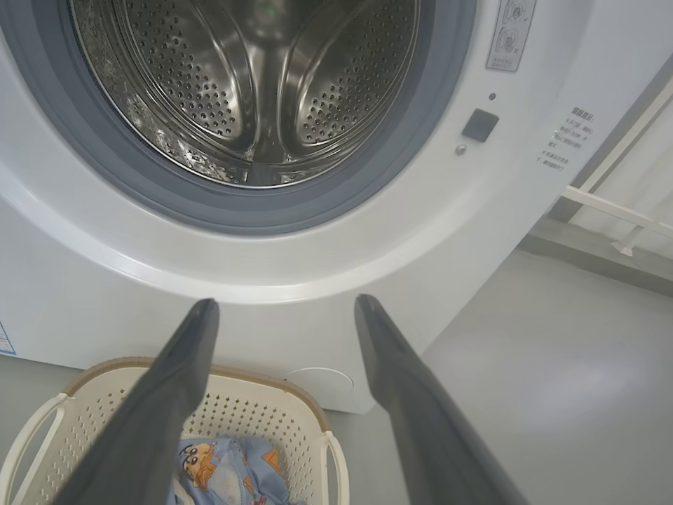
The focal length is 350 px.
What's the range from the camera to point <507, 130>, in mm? Point <507, 130> appears at a camera distance of 278 millimetres.
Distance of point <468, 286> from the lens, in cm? Point <468, 286> sits 37.0 centimetres from the camera.
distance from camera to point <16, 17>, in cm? The z-distance from the camera to point <16, 17> is 19.0 centimetres.
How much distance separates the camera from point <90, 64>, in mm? In this image, the depth of point <90, 64> is roughly 282 millimetres.
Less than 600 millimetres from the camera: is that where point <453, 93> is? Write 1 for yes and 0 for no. 1
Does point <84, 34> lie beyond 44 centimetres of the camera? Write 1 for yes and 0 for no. 0
